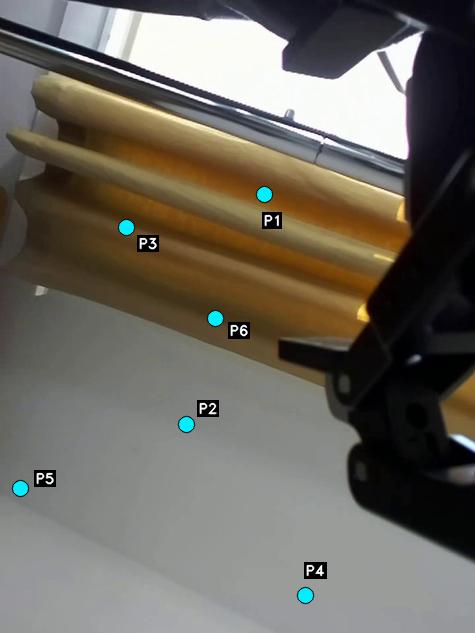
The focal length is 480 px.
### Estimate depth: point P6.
1.17 m

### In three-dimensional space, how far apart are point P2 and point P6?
0.38 m

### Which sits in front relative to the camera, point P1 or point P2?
point P1

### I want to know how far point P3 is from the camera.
1.11 m

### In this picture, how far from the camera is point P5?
1.49 m

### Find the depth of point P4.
1.38 m

